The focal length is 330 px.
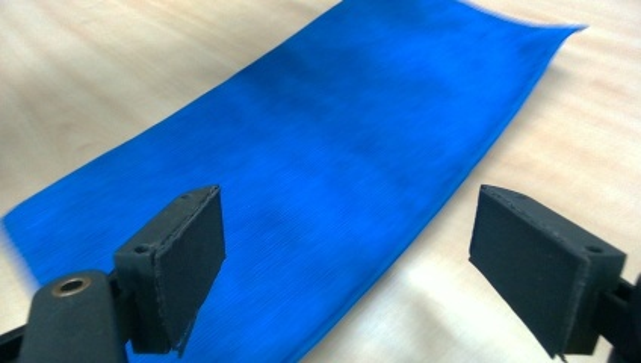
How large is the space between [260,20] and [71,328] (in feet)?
0.875

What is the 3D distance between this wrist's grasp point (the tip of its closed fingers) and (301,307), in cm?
5.5

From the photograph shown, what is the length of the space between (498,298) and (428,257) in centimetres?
3.1

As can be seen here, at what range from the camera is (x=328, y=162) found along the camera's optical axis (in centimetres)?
17.6

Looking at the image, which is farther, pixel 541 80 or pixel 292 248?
pixel 541 80

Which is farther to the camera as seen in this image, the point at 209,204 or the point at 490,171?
the point at 490,171

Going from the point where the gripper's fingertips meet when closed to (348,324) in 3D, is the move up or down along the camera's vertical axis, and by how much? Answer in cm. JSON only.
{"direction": "down", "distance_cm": 5.2}

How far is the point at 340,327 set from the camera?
0.436 ft

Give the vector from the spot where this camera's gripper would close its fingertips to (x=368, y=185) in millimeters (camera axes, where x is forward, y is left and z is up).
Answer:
(54, -16, 4)

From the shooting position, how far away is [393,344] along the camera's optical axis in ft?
0.419

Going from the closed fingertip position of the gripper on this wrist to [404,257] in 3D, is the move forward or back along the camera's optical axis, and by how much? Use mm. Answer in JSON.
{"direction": "forward", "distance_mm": 35}

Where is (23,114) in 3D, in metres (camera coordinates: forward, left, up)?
(0.223, 0.203, 0.046)

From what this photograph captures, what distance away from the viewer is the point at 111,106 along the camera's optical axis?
0.724ft

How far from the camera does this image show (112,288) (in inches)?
2.48

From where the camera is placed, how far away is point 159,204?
169mm

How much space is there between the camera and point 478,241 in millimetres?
91

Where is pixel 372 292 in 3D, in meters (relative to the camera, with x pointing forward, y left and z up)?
(0.140, -0.022, -0.047)

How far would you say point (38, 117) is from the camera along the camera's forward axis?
221 millimetres

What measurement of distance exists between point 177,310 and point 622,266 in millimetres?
88

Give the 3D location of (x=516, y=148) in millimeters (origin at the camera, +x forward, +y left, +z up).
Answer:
(176, -106, 17)

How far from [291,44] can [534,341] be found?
8.60 inches

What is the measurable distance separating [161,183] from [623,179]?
0.774 feet

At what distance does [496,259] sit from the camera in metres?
0.084

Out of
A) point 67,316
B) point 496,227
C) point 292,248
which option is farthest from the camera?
point 292,248

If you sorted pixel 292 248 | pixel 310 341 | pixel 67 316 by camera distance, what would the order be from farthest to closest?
pixel 292 248
pixel 310 341
pixel 67 316

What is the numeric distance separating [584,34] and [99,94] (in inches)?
13.42
